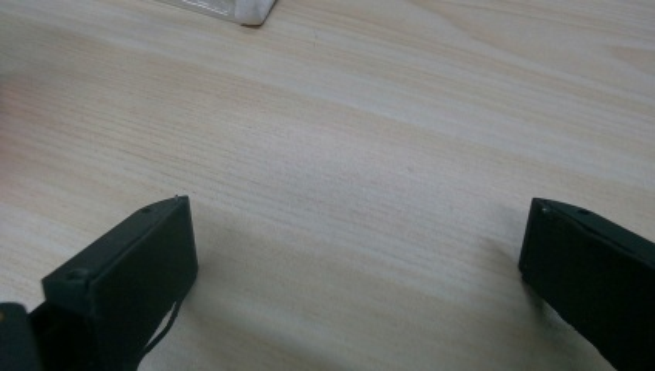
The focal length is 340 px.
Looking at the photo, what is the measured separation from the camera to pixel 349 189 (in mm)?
109

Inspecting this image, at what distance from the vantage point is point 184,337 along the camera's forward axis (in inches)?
3.52

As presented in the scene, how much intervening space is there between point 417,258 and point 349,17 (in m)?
0.108

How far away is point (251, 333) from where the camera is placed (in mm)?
90

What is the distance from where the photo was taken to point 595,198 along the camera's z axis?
4.24 inches

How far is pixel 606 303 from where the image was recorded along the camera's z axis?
6.4 cm

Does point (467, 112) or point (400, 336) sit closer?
point (400, 336)

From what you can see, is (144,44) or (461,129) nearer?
(461,129)

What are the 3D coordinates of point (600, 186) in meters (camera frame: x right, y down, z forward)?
(0.090, 0.000, 0.110)

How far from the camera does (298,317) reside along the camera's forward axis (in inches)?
3.61

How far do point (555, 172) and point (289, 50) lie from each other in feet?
0.356

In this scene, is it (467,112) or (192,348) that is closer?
(192,348)

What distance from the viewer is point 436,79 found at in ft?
0.429

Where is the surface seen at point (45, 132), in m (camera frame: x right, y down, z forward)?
(-0.101, -0.019, 0.120)

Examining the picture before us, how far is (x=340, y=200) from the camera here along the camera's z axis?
0.107 m

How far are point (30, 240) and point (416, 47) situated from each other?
0.152 m

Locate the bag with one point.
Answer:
(246, 10)

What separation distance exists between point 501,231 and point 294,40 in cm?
10.7
